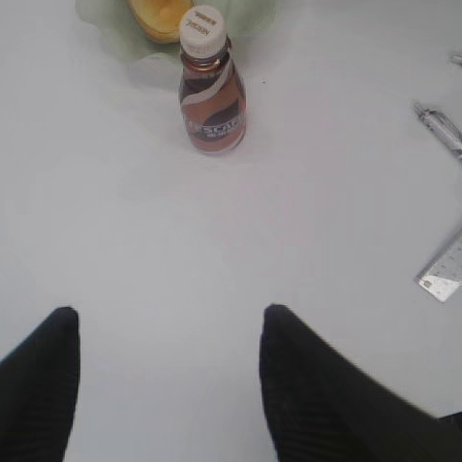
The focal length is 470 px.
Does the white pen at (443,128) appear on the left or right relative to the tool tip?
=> Right
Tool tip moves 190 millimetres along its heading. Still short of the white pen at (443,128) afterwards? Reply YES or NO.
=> YES
